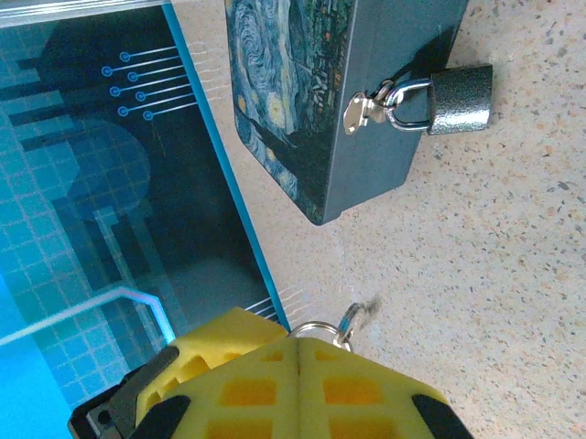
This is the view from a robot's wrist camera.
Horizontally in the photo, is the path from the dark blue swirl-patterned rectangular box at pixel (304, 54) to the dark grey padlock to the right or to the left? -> right
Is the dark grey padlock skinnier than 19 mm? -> No
